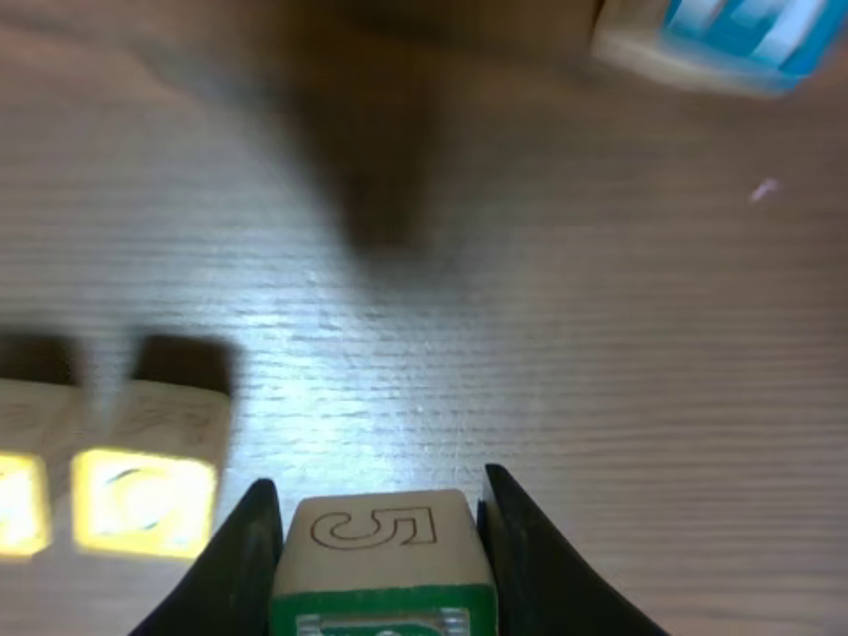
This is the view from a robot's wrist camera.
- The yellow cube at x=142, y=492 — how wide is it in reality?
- around 1.3 in
